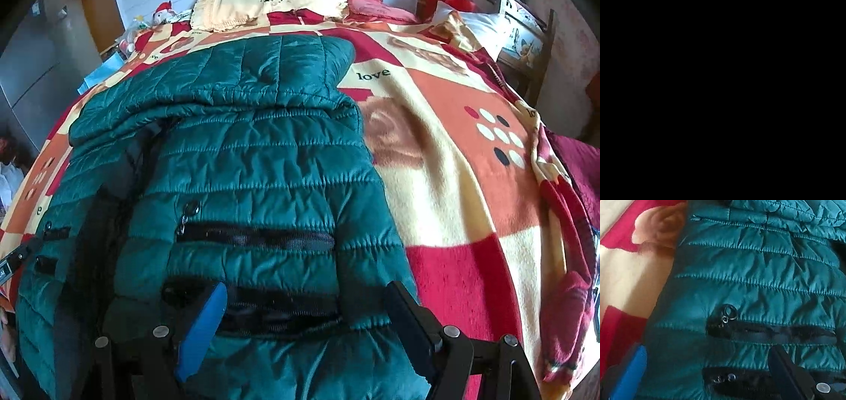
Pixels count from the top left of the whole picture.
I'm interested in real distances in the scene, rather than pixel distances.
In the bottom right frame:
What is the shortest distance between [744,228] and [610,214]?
0.19 meters

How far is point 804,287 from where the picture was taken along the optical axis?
0.16 m

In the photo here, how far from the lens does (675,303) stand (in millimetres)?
137

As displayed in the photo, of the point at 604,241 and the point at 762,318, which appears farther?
the point at 604,241

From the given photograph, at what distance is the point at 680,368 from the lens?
0.11m

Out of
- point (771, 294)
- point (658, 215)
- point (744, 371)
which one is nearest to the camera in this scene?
point (744, 371)

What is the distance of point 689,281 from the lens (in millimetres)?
151

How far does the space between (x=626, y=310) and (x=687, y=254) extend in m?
0.07

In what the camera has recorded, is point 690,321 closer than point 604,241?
Yes

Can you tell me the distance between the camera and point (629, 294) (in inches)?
6.31

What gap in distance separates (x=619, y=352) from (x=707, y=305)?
0.07 metres

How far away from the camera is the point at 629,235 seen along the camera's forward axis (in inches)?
8.13

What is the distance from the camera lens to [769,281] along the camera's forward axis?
0.529 feet

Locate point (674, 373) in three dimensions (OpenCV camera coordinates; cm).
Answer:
(-2.8, 4.3, 10.9)

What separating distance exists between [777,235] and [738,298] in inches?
3.83

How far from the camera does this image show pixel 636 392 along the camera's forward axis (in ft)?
0.32

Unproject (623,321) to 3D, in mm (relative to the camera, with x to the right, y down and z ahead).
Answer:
(-78, 17, 145)
